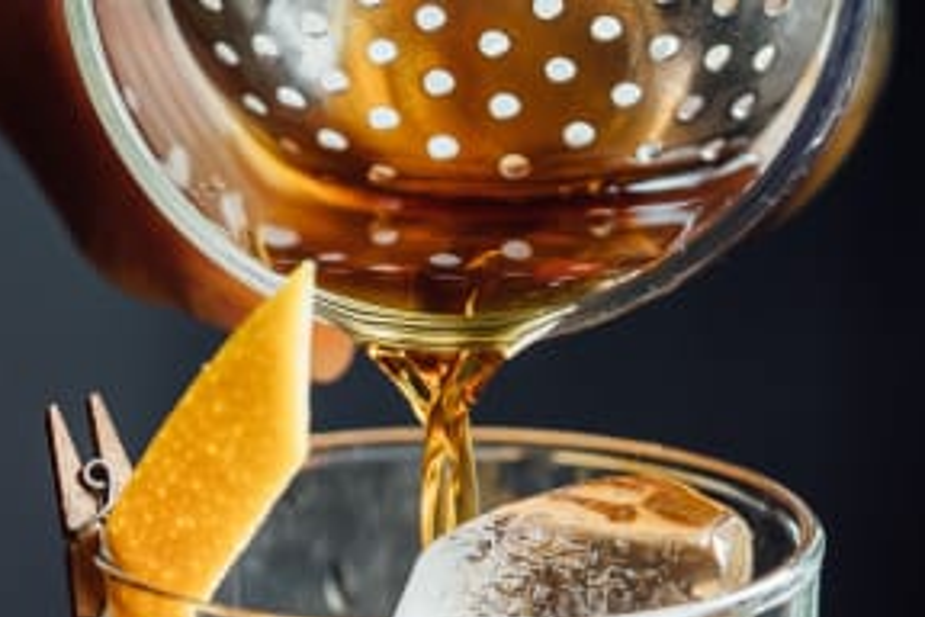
[request] How much is the distance from the liquid pour stream near (441, 425) to the mini clip near (85, 499)?
a) 20 millimeters
b) 42 millimeters
[reply] b
[request] how long the liquid pour stream in real life
A rough figure will do.
[reply] 20 millimeters
[request] The liquid pour stream — depth?
a) 251 millimeters
b) 553 millimeters
[reply] b
